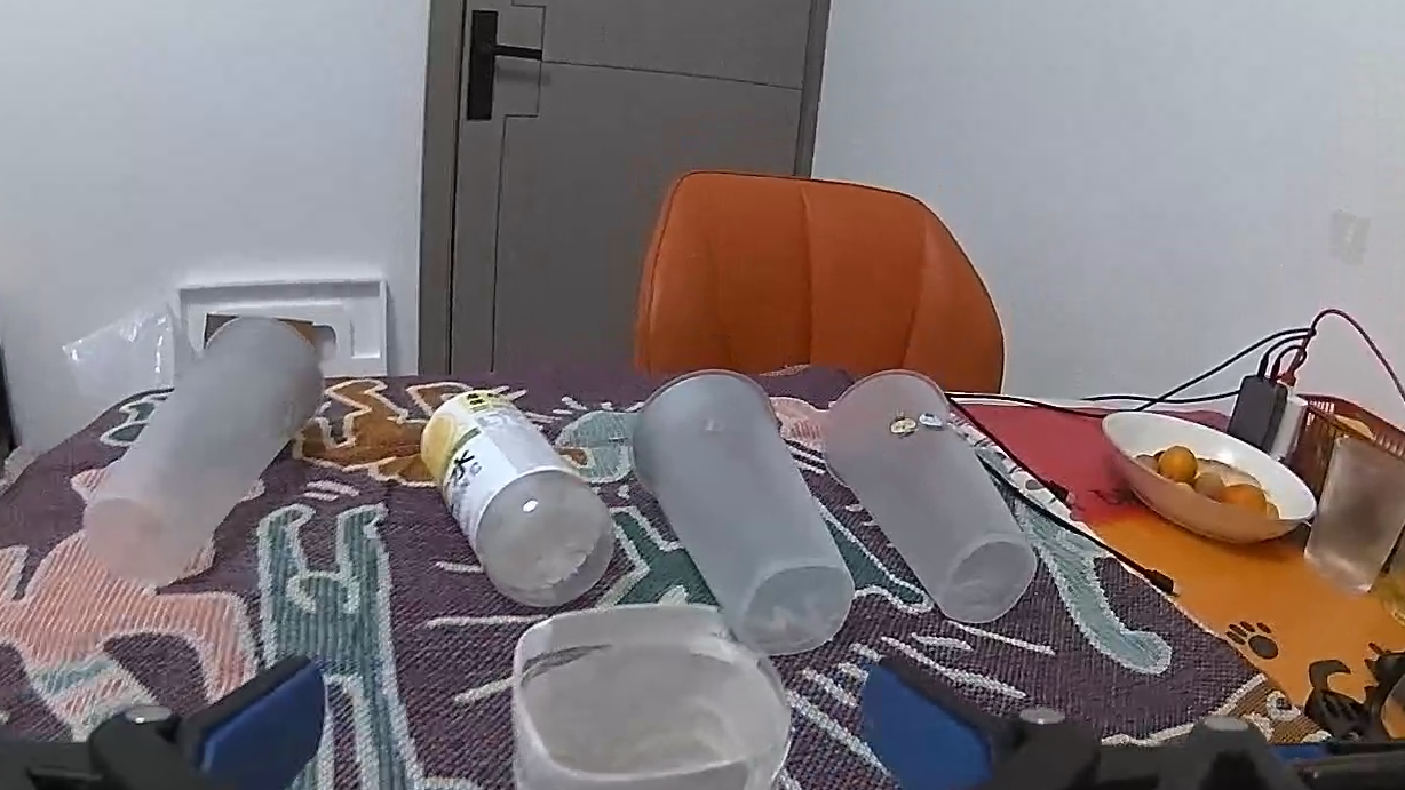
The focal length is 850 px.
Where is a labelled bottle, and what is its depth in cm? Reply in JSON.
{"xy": [540, 532], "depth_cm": 35.8}
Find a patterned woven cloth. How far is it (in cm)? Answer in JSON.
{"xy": [343, 564], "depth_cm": 39.0}
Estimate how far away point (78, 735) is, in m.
0.26
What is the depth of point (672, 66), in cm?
162.4
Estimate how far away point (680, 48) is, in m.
1.61
